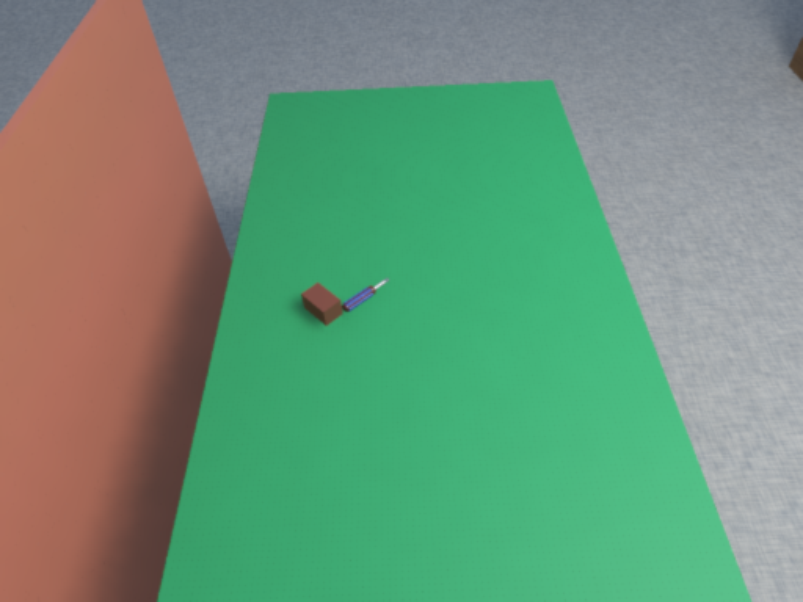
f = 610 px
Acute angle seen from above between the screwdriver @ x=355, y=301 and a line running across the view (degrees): 42
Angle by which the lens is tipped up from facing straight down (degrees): 41
